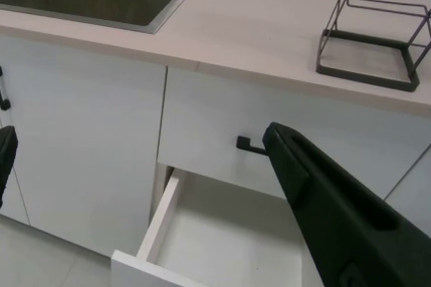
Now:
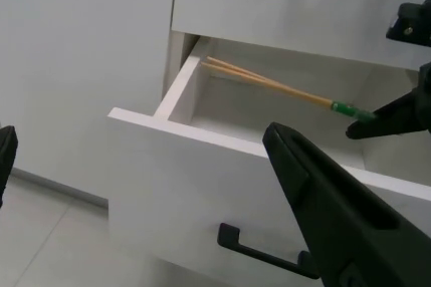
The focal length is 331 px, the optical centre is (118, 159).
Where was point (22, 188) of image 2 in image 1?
[35, 237]
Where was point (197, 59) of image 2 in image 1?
[176, 181]
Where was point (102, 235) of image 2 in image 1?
[103, 283]
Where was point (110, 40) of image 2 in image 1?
[111, 162]
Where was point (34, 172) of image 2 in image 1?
[48, 232]
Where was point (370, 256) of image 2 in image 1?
on the gripper
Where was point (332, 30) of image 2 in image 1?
[266, 184]
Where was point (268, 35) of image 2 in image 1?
[224, 179]
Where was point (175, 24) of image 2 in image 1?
[159, 162]
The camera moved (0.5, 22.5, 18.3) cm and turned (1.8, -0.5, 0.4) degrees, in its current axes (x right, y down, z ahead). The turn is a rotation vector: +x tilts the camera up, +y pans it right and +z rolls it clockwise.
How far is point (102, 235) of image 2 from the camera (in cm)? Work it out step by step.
In image 1: (103, 283)
Lens distortion: small
Without the rotation = (103, 283) rotated by (-1.8, 0.5, -0.4) degrees = (107, 295)
Disparity in y = 295 - 235 = 60 px
Pixels from centre = 295 - 159 = 136 px
Depth = (focal length · move down - pixels from centre · move ahead) / disparity = (331 · 22.5 - 136 · 18.3) / 60 = (7447.5 - 2488.8) / 60 = 4958.7 / 60 = 82.6 cm
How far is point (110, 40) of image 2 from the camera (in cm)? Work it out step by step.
In image 1: (111, 162)
Lens distortion: small
Without the rotation = (111, 162) rotated by (-1.8, 0.5, -0.4) degrees = (114, 172)
Disparity in y = 172 - 40 = 132 px
Pixels from centre = 172 - 159 = 13 px
Depth = (focal length · move down - pixels from centre · move ahead) / disparity = (331 · 22.5 - 13 · 18.3) / 132 = (7447.5 - 237.9) / 132 = 7209.6 / 132 = 54.6 cm
